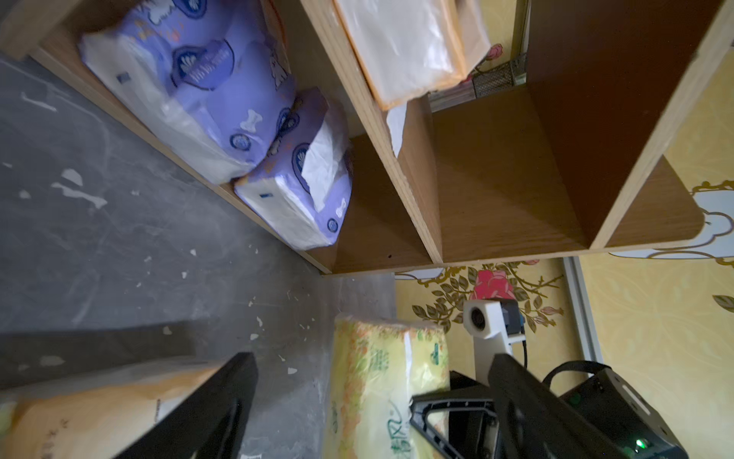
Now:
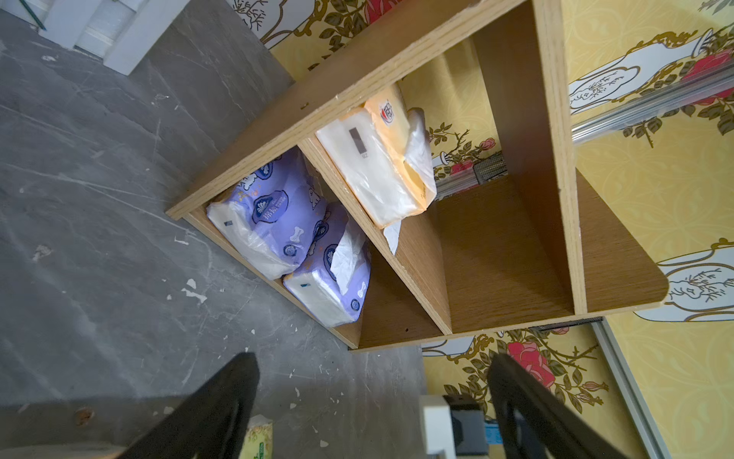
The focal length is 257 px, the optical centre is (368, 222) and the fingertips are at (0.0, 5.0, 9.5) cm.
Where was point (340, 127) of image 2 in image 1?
out of view
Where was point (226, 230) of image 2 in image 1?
[123, 91]
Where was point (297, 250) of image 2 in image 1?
[252, 143]
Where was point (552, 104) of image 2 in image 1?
out of view
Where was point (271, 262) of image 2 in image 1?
[210, 155]
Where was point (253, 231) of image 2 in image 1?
[172, 97]
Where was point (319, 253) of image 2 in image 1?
[285, 153]
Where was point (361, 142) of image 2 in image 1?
out of view
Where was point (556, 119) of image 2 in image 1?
out of view
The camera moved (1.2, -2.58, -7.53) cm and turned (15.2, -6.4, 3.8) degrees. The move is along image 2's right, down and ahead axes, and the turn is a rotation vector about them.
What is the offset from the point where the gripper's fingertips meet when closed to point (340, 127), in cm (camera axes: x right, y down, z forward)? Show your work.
Same point in image 1: out of view, so can't triangulate
Estimated depth ≈ 18.1 cm
Right of the camera ≈ -2.0 cm
Down from the camera ≈ -6.3 cm
Offset = (right, down, depth) − fingertips = (-2.0, -6.3, 18.1) − (0.0, 5.0, 9.5) = (-2.0, -11.3, 8.6) cm
Would the fingertips close on that exact spot? no
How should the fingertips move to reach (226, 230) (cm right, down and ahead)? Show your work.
Same point in image 1: (123, 91)
Lens distortion: small
With the camera's turn undone = (123, 91) rotated by (-15.2, 6.4, -3.8) degrees = (184, 188)
Parallax in x = 184 − 226 = -42 px
Pixels from centre = 184 − 368 = -184 px
Depth = (focal length × move right − pixels from centre × move ahead) ÷ parallax = (257 × 1.2 − (-184) × (-7.53)) ÷ (-42) = (308.4 − 1385.52) ÷ (-42) = -1077.12 ÷ (-42) = 25.6 cm
Right of the camera = (x − centre x) × depth ÷ focal length = (226 − 368) × 25.6 ÷ 257 = -14.1 cm
Down from the camera = (y − centre y) × depth ÷ focal length = (230 − 222) × 25.6 ÷ 257 = 0.8 cm
Offset = (right, down, depth) − fingertips = (-14.1, 0.8, 25.6) − (0.0, 5.0, 9.5) = (-14.1, -4.2, 16.1) cm
Would the fingertips close on that exact spot? no
